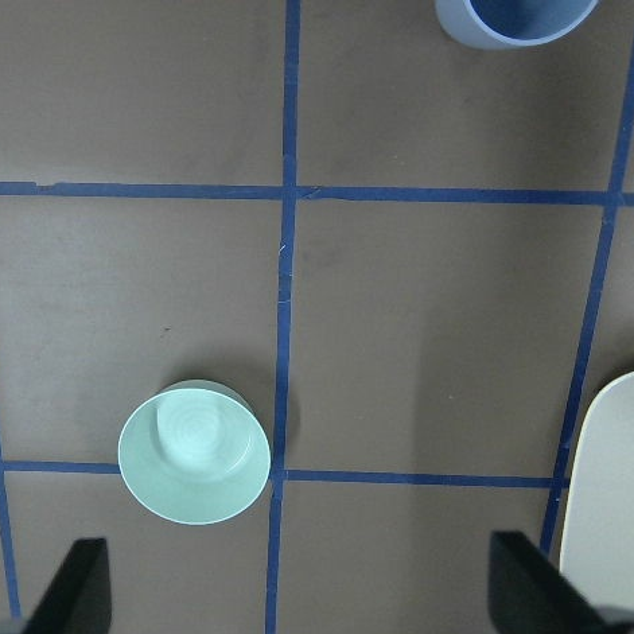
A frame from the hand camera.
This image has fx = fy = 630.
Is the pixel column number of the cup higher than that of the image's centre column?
yes
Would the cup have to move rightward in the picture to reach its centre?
no
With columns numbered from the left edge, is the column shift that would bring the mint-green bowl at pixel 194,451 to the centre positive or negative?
positive
